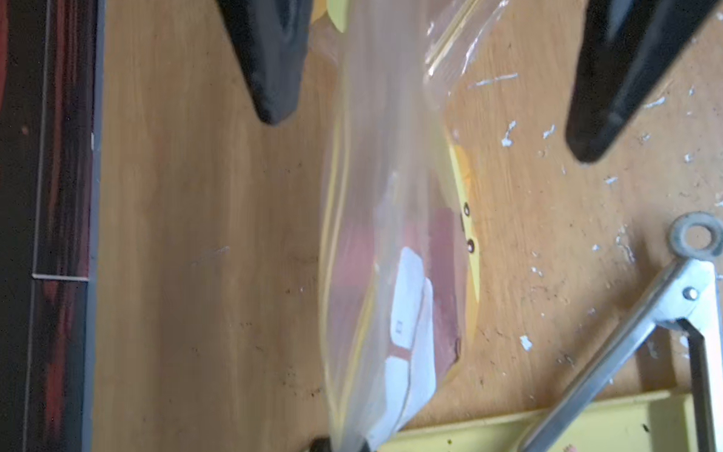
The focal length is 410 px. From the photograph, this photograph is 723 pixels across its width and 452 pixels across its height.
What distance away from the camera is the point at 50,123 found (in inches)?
15.72

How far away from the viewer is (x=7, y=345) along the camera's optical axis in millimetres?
329

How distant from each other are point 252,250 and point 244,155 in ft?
0.253

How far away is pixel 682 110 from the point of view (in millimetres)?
240

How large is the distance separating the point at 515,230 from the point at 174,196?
284 mm

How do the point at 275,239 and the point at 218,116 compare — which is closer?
the point at 275,239

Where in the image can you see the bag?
(379, 210)

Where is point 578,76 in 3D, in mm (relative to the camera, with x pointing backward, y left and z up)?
(-84, -42, 28)

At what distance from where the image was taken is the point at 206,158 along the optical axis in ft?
1.161

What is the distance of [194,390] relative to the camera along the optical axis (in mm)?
323

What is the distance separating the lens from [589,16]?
7.9 centimetres

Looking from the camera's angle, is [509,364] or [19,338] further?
[19,338]

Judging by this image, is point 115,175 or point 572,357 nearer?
point 572,357

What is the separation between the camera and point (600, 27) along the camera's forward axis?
0.249 feet

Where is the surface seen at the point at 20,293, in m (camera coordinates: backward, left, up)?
(-0.345, 0.307, -0.057)

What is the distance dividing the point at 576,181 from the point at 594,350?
0.091 meters

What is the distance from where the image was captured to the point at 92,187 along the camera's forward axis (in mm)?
417

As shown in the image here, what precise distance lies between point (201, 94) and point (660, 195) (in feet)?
1.152
